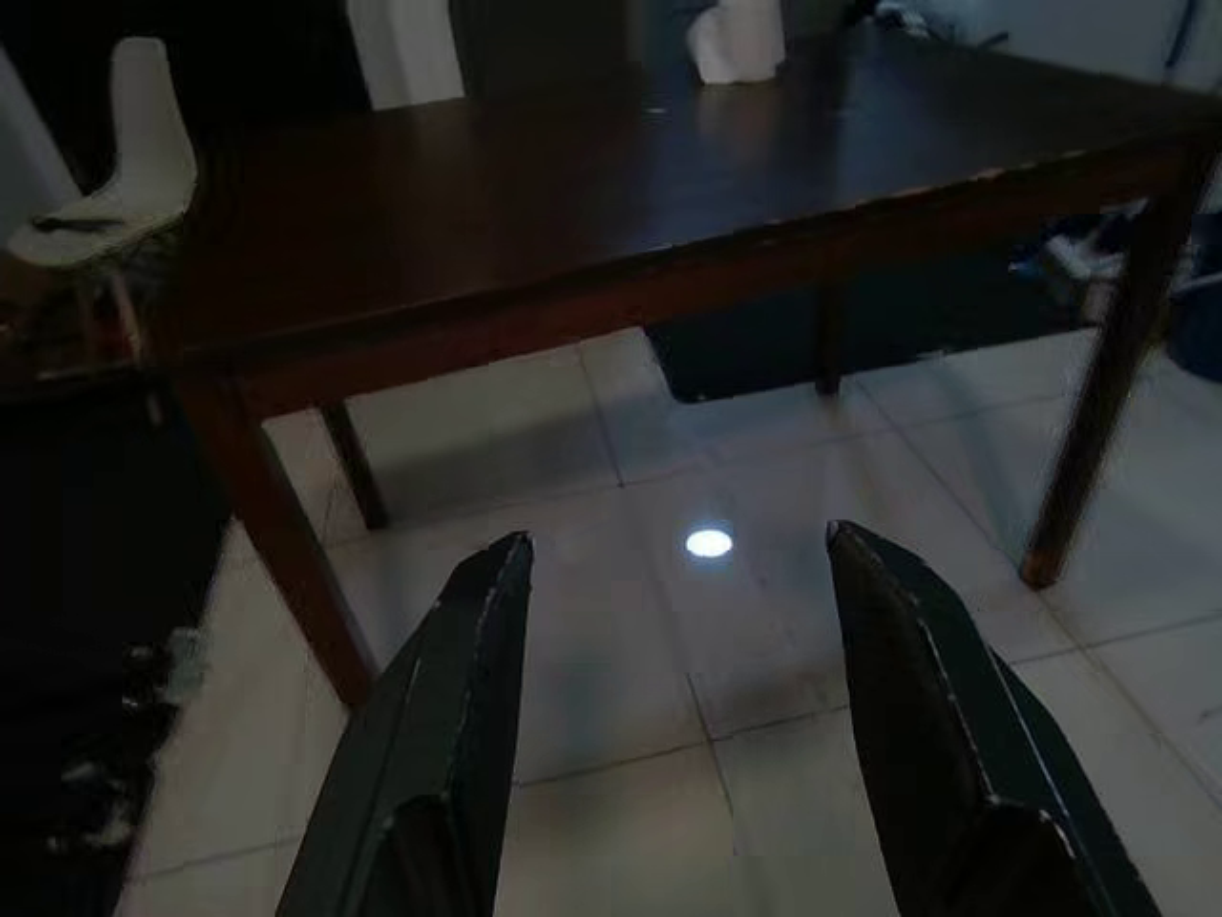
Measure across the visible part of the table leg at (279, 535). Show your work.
Real span ~ 4.2 cm
Opposite edges: (257, 547), (308, 521)
Span in pixels = sqrt((308 - 257)**2 + (547 - 521)**2) = 57 px
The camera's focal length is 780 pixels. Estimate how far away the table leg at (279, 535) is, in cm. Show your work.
Distance = focal length * real span / span in pixels = 780 * 4.2 / 57 = 57.5 cm
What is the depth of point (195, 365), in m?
0.488
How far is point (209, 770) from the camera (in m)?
0.921
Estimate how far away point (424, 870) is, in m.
0.065
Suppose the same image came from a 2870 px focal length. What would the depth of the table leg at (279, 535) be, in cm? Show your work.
Distance = focal length * real span / span in pixels = 2870 * 4.2 / 57 = 211.5 cm
